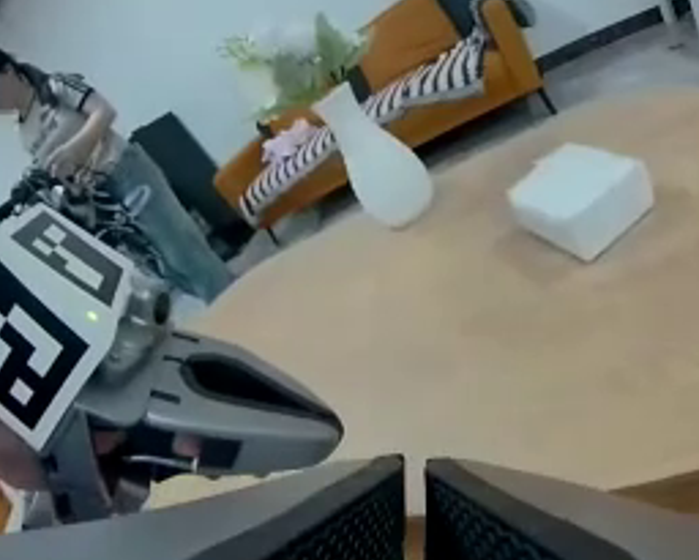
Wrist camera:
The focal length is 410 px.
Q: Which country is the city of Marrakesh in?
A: Marrakesh is in Morocco.
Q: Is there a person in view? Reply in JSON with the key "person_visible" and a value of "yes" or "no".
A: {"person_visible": "yes"}
Q: What's the as-the-crow-flies distance from the orange sofa near (x=484, y=99) to the spot at pixel (x=593, y=386) (mm)? Roughly is fine. Return JSON.
A: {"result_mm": 1534}
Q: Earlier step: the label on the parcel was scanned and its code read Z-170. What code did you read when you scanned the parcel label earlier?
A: Z-170
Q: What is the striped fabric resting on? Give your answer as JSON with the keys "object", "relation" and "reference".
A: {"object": "striped fabric", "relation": "on", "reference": "orange sofa"}
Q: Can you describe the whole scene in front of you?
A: A light wooden table holds a white vase with leafy flowers and a white box-like object, with gripper jaws in the foreground and another grey gripper bearing black-and-white markers on the left. Behind the table there is an orange sofa with striped fabric on it, and a person in jeans stands at the left.
